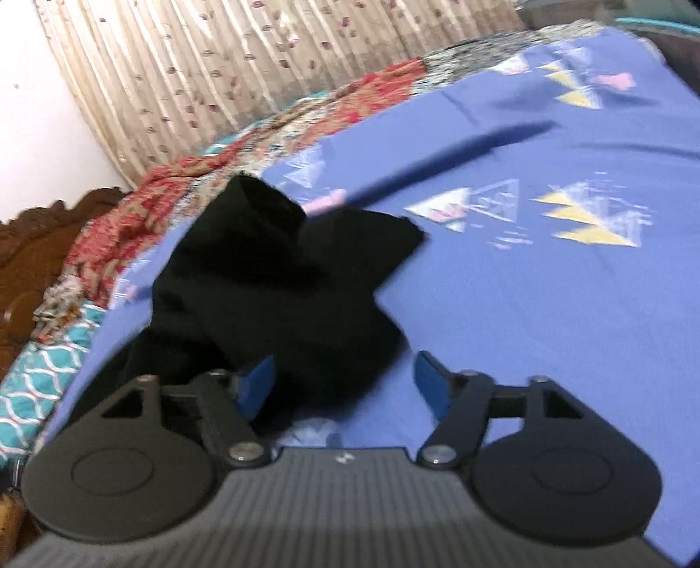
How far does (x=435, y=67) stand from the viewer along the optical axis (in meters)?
0.617

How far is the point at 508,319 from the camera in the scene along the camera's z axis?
213mm

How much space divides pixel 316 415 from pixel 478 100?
0.520 meters

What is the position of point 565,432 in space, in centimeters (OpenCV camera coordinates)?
(4.9, 3.4, 5.3)

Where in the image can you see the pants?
(279, 280)

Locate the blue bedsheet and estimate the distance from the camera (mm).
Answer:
[524,306], 213 mm

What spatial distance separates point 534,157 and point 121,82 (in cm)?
166.3

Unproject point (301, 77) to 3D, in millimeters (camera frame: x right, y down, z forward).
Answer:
(-161, -801, 1108)

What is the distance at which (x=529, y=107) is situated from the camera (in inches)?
16.12

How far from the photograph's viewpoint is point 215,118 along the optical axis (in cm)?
121.3

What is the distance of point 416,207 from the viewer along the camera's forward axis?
1.347ft

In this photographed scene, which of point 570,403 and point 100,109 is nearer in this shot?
point 570,403

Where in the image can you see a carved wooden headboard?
(30, 248)

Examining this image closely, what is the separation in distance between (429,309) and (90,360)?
31.04 inches

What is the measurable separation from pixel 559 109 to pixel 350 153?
0.370 m

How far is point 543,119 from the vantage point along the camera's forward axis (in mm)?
395

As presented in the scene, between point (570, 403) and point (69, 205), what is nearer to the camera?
point (570, 403)

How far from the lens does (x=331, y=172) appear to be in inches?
20.84

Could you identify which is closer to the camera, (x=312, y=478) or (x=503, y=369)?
(x=312, y=478)

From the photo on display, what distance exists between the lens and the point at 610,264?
0.187m

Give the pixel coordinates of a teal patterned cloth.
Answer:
(39, 384)

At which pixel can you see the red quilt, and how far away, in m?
[131, 227], 0.889 m
